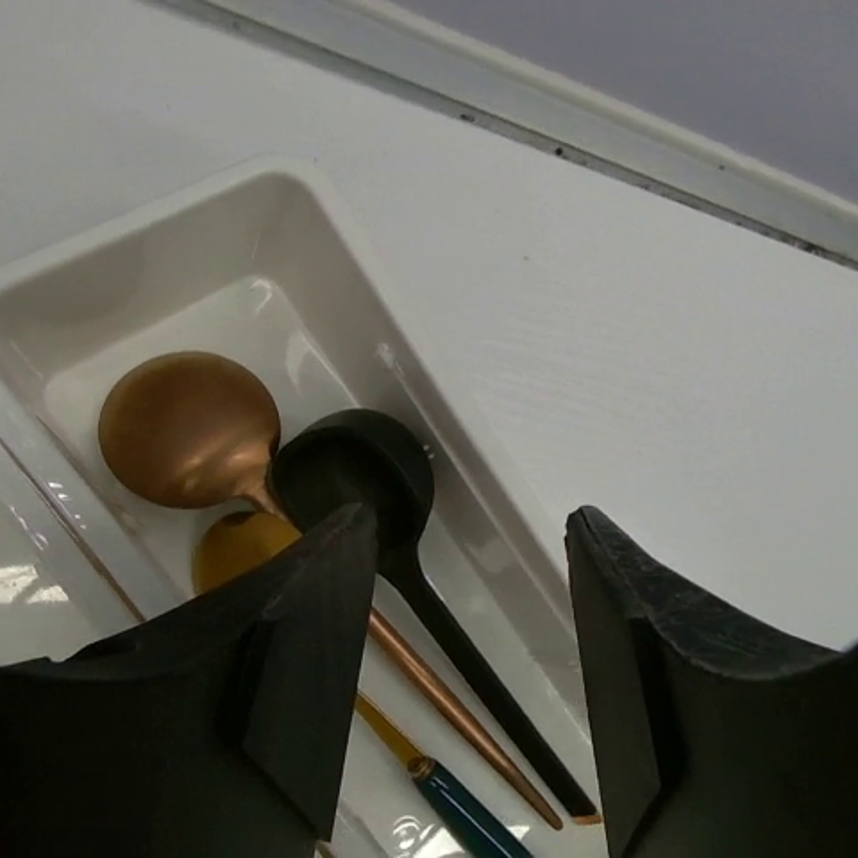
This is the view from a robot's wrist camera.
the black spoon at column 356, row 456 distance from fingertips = 2.7in
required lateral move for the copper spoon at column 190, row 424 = Left
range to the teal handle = 9.0in
